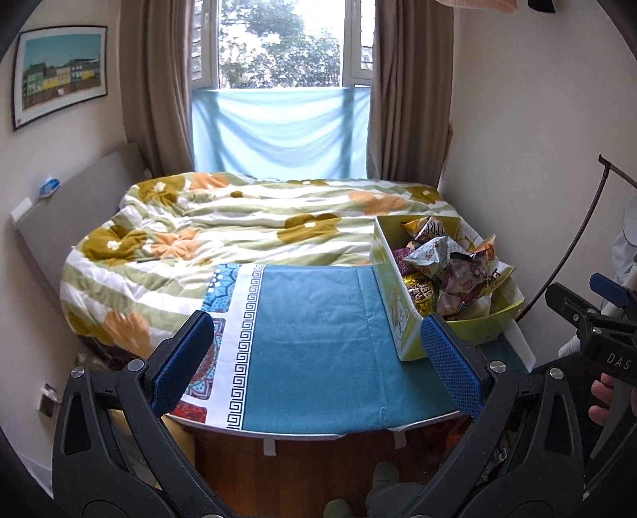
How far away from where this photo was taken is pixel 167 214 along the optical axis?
111.6cm

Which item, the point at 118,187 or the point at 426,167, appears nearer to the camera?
the point at 118,187

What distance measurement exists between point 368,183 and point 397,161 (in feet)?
0.917

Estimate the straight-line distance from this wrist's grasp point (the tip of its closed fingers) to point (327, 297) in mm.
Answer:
417

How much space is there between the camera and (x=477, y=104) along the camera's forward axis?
98.3 centimetres

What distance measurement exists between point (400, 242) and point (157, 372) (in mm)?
590

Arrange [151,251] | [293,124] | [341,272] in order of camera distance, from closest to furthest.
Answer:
[341,272]
[151,251]
[293,124]

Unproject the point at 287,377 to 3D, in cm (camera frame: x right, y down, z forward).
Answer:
(-5.5, 23.2, 38.1)

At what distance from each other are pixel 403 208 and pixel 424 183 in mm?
550

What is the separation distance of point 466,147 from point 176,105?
1785mm

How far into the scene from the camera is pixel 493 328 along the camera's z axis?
36.0 cm

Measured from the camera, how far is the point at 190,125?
1.312 meters

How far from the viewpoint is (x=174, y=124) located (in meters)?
1.193

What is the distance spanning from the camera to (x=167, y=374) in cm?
7.0

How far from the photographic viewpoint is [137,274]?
784 mm

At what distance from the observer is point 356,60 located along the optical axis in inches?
52.70

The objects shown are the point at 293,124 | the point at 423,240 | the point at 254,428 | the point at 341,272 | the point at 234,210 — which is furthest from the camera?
the point at 293,124

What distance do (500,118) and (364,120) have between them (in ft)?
3.025

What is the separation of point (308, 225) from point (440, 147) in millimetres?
1104

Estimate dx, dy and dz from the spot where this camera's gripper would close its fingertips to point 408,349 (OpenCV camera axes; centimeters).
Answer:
(15.4, 14.4, 24.0)

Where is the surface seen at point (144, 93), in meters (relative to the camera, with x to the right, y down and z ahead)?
(-1.151, -0.999, 1.069)

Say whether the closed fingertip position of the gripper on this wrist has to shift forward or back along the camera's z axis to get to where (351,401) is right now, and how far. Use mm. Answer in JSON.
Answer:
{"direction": "forward", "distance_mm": 213}

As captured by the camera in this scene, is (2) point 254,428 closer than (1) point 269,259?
Yes

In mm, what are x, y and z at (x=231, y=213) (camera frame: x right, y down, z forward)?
(-434, -154, 1153)

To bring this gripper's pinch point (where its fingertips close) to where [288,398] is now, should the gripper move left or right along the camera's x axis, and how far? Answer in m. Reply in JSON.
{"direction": "left", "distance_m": 0.051}

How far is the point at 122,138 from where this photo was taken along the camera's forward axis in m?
1.135

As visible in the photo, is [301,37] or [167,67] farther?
[301,37]
